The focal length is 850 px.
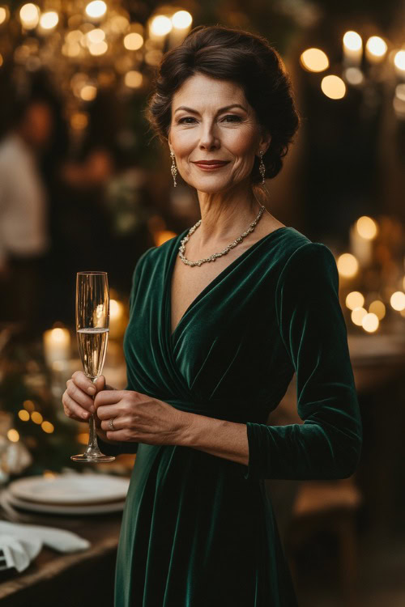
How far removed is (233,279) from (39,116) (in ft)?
17.6

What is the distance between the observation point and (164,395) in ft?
4.85

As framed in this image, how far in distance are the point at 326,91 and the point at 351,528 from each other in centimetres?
251

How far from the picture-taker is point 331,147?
856cm

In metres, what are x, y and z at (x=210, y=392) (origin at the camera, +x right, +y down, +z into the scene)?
(0.01, 0.15, 1.42)

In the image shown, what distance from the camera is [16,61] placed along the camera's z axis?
491cm

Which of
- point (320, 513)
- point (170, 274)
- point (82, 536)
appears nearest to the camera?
point (170, 274)

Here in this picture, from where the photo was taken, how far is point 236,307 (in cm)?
141

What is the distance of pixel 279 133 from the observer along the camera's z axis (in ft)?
4.92

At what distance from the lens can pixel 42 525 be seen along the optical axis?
1985mm

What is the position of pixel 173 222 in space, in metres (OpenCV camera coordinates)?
(-0.25, -0.71, 7.48)

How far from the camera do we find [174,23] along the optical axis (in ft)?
14.8

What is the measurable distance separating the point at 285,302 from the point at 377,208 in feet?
23.2

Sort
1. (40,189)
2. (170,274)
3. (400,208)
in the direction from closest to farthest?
1. (170,274)
2. (40,189)
3. (400,208)

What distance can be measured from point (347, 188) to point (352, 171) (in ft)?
0.59

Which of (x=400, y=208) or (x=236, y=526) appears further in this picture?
(x=400, y=208)

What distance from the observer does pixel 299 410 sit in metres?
1.36

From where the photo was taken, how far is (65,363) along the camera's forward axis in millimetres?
3113

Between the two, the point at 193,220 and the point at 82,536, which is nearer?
the point at 82,536

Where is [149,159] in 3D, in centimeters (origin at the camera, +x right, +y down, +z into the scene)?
(-44, -120, 712)

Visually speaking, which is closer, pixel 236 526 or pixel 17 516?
pixel 236 526

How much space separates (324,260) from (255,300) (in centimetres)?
13

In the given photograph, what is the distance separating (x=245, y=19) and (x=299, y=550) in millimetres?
4074
